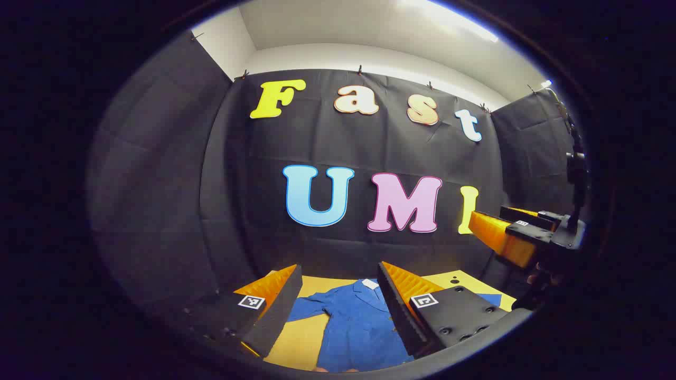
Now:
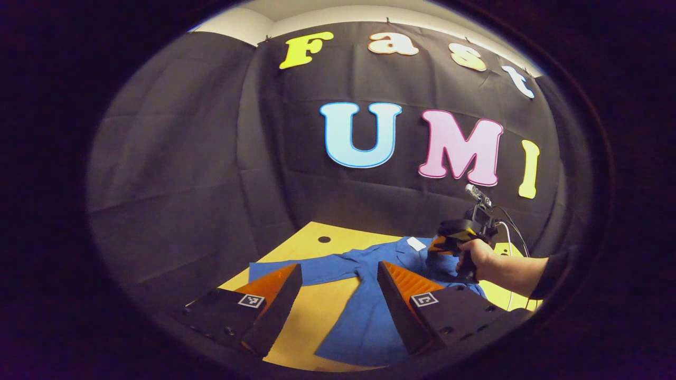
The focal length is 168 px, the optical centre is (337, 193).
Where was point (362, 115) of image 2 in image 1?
[320, 178]
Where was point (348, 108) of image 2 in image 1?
[308, 171]
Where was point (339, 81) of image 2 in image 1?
[303, 141]
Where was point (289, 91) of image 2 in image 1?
[256, 144]
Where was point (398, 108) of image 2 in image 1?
[351, 173]
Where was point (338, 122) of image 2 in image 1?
[299, 185]
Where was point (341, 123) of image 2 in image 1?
[301, 185]
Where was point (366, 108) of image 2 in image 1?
[324, 172]
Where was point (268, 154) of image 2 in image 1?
[230, 206]
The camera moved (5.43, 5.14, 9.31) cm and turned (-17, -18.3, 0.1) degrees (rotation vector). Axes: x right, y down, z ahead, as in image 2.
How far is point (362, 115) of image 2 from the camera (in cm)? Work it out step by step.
In image 1: (320, 178)
Lens distortion: too large to triangulate
Depth: about 57.7 cm
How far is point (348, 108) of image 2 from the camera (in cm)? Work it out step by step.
In image 1: (308, 171)
Lens distortion: too large to triangulate
Depth: about 58.2 cm
